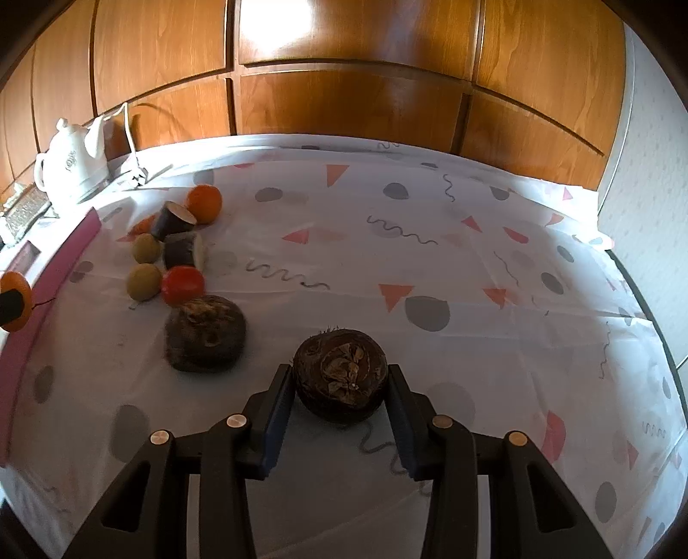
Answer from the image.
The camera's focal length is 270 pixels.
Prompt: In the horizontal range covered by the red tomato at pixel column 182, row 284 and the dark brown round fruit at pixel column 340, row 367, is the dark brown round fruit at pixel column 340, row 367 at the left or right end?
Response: right

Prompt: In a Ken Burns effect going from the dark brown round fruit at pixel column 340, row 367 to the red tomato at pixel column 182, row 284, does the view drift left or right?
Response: left

